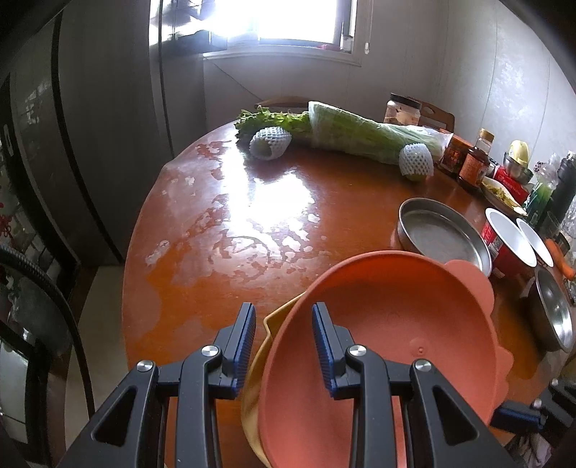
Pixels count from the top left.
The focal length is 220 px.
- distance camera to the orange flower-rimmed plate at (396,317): 12.8 centimetres
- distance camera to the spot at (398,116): 44.8 centimetres
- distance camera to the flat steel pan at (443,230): 24.0 centimetres
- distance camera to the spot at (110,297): 90.5 centimetres
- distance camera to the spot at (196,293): 16.3 centimetres
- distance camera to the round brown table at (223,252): 19.4 centimetres
